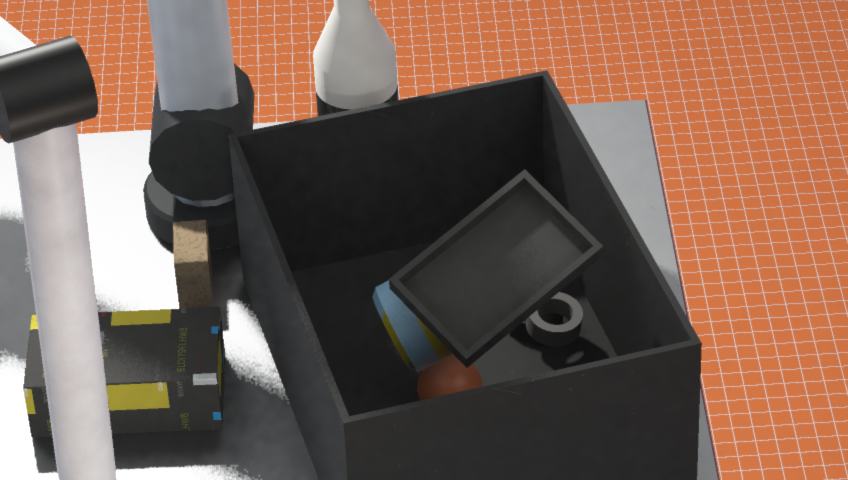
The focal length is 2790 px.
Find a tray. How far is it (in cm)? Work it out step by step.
Location: (495, 268)
Opposite edges: (425, 325), (565, 209)
Span in the image = √((565 - 425)² + (325 - 209)²) = 182 px
True span ≈ 15.8 cm
Depth = focal length × true span / span in the image = 2790 × 15.8 / 182 = 242.2 cm
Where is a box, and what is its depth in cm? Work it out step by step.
Location: (192, 264)
Opposite edges: (190, 221), (194, 307)
Span in the image = √((194 - 190)² + (307 - 221)²) = 86 px
True span ≈ 8.0 cm
Depth = focal length × true span / span in the image = 2790 × 8.0 / 86 = 259.5 cm
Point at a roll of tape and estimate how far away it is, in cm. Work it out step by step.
Location: (556, 331)
Opposite edges: (537, 340), (579, 305)
Span in the image = √((579 - 537)² + (340 - 305)²) = 55 px
True span ≈ 5.1 cm
Depth = focal length × true span / span in the image = 2790 × 5.1 / 55 = 258.7 cm
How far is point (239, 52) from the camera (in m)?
4.41
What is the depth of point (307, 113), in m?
4.28
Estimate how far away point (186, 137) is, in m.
2.57
